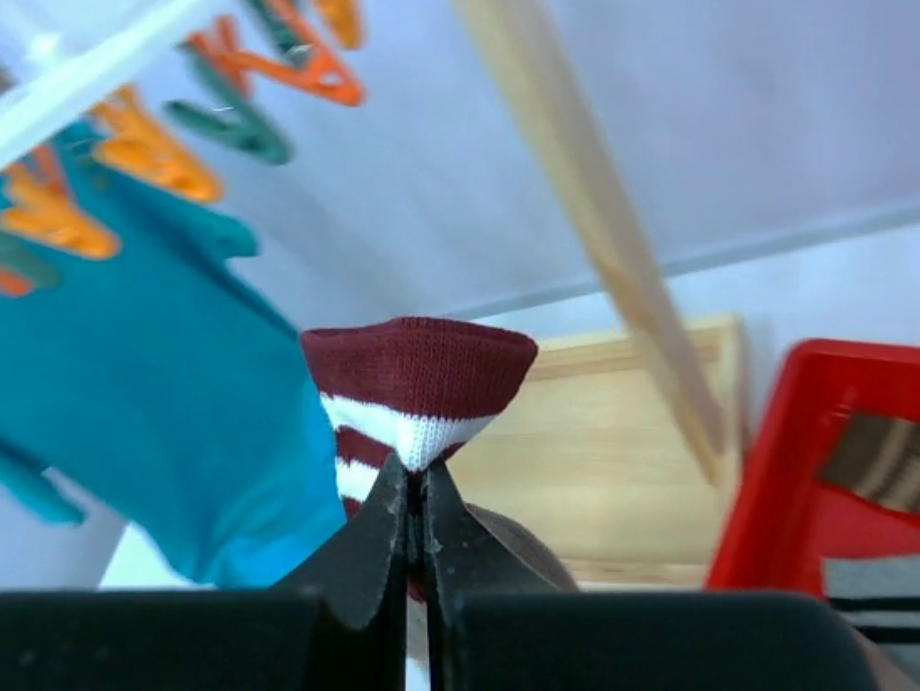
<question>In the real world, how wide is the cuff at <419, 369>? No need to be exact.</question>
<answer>2 cm</answer>
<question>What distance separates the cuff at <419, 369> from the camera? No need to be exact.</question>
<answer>13 cm</answer>
